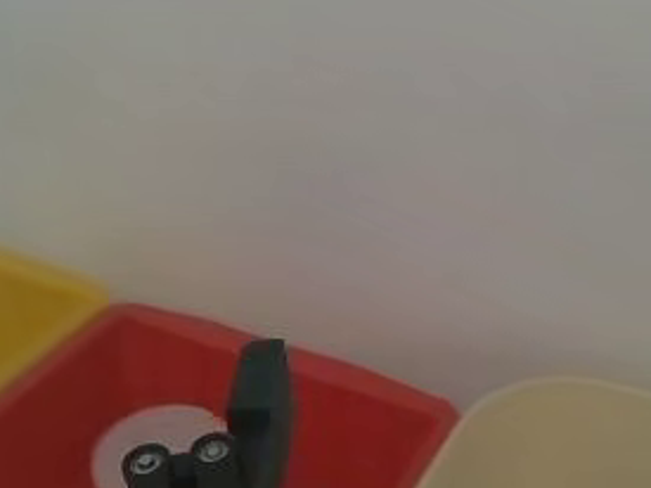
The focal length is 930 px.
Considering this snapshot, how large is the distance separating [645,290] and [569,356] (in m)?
0.052

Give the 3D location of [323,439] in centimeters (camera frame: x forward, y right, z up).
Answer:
(41.3, 0.0, -8.3)

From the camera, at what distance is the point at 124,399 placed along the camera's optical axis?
46.3cm

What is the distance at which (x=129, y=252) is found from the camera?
53.2 cm

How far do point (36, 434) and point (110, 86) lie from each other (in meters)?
0.176

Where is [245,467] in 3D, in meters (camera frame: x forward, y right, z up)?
(0.155, -0.012, -0.035)

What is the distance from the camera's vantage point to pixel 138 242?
0.526 m

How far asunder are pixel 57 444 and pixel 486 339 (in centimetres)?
19.8

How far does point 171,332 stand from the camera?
1.418ft

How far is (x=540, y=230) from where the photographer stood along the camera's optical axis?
413 millimetres

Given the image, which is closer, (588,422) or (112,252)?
(588,422)

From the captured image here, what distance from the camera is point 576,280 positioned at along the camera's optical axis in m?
0.415

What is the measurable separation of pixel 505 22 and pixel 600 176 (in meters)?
0.077

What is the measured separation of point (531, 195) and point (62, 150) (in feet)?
0.859

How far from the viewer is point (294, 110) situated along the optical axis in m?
0.444

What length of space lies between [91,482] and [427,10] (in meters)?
0.254

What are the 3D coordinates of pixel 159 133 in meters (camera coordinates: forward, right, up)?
(0.488, -0.084, 0.057)

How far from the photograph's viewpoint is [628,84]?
14.12 inches

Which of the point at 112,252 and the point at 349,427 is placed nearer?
the point at 349,427

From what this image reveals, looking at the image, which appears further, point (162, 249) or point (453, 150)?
point (162, 249)

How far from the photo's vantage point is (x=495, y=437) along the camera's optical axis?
15.25 inches
